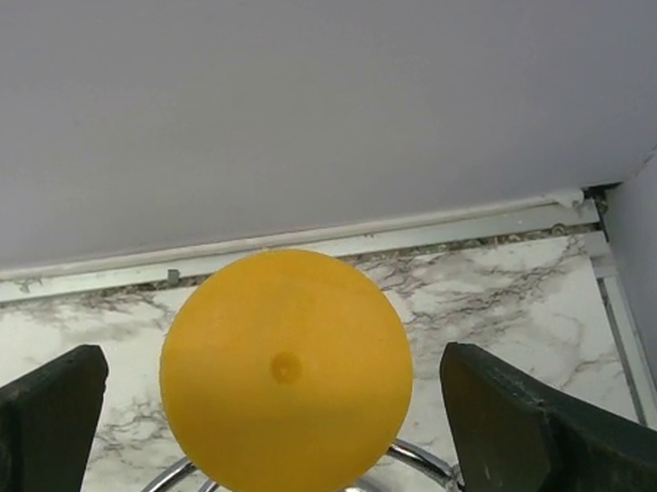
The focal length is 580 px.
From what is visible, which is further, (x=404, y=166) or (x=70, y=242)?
(x=70, y=242)

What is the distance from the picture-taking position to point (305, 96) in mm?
322

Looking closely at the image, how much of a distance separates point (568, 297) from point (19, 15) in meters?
0.402

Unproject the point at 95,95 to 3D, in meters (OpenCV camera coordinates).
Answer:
(-0.120, -0.077, 0.293)

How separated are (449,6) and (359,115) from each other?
0.086 metres

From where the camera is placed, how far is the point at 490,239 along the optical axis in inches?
18.49

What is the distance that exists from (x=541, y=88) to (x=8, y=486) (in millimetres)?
342

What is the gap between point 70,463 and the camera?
0.389ft

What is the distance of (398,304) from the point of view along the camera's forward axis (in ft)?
1.465

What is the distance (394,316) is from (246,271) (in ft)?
0.156

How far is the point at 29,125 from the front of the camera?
30.6cm

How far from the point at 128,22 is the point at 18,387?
0.195 metres

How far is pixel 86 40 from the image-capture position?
0.843 feet

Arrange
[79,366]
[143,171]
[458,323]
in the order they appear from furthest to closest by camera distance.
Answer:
[458,323]
[143,171]
[79,366]

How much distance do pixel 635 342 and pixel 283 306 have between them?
37.2cm

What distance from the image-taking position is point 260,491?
156 mm

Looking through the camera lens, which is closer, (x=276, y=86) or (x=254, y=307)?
(x=254, y=307)

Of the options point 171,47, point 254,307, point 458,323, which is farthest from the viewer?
point 458,323

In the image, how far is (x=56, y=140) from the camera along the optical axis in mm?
321

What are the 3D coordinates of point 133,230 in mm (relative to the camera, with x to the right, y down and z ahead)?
(-151, -12, 439)

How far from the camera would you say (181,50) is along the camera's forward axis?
10.76 inches

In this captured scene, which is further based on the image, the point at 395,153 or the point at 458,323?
the point at 458,323

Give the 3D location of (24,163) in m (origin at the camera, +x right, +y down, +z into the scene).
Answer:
(-0.182, -0.049, 0.336)
